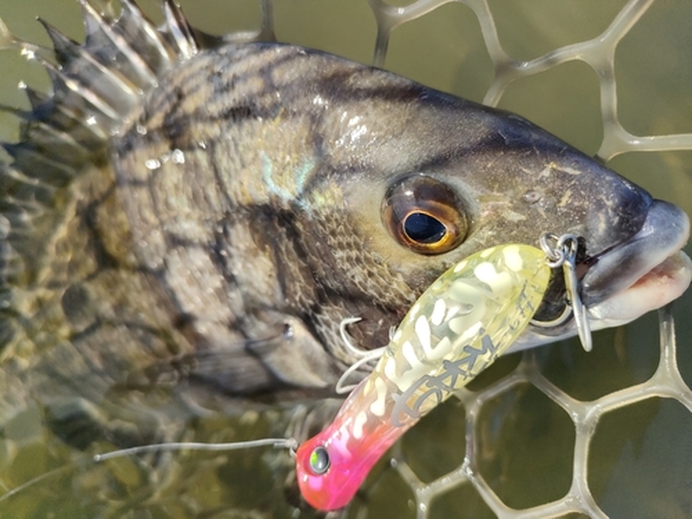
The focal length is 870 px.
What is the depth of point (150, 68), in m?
0.210
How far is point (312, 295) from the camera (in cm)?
19.5
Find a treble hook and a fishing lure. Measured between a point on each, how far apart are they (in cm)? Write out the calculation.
Treble hook: pixel (570, 281), depth ≈ 15.7 cm
Fishing lure: pixel (424, 364), depth ≈ 16.0 cm
Offset in the image plane ≈ 3.1 cm
Depth offset = 16.0 − 15.7 = 0.3 cm
Straight-line distance = √(offset in the image plane² + depth offset²) = √(3.1² + 0.3²) = 3.1 cm
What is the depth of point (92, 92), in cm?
21.3
